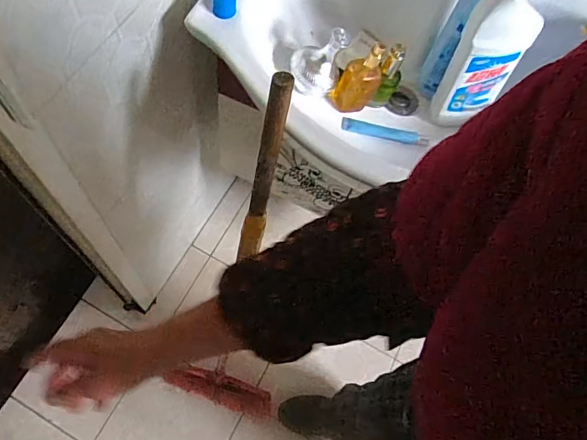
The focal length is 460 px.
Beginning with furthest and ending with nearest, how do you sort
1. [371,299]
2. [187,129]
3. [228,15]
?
[187,129]
[228,15]
[371,299]

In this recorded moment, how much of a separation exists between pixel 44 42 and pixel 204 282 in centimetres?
99.4

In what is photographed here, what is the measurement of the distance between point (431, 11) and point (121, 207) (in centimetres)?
61.9

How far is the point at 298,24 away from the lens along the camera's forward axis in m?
0.761

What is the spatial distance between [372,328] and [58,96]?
429mm

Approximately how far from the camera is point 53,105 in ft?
1.645

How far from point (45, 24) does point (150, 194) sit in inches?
18.99

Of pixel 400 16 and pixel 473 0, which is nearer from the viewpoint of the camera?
pixel 473 0

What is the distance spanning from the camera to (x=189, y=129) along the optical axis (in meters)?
0.979

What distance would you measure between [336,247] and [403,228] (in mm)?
71

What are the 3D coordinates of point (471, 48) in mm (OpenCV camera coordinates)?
(220, -217, 612)

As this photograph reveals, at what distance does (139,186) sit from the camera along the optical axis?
0.834m

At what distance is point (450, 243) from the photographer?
355mm

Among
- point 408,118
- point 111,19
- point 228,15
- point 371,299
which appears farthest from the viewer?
point 408,118

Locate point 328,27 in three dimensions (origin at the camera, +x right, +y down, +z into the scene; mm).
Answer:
(55, -326, 781)

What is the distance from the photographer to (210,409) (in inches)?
47.27

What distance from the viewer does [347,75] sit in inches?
27.47

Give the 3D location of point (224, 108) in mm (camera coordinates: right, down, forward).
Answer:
(-132, -207, 833)

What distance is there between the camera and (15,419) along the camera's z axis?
43.98 inches

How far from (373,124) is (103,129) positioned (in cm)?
40.7

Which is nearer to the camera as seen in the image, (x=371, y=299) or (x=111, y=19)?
(x=371, y=299)

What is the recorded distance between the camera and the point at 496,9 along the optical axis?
0.569m
